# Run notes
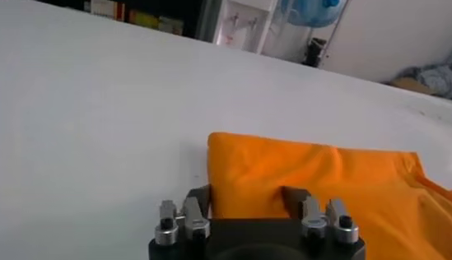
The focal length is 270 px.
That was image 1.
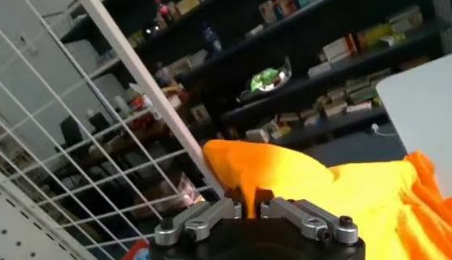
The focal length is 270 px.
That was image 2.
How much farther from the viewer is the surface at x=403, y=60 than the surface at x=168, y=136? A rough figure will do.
221 millimetres
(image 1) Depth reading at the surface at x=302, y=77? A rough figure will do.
570 millimetres
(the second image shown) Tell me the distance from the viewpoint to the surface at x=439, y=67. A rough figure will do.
471 millimetres
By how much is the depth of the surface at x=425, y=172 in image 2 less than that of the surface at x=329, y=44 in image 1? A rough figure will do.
1348 millimetres
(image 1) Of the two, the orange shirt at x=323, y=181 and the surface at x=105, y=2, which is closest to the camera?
the orange shirt at x=323, y=181
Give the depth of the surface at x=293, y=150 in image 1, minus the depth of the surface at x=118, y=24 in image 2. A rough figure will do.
-1758 millimetres
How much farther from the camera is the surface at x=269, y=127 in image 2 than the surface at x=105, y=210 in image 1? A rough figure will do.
1832 millimetres
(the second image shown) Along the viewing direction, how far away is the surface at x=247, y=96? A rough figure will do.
1776 millimetres
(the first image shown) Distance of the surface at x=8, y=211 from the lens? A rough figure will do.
175 millimetres
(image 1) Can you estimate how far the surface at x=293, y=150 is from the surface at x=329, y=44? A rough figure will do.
1603 millimetres
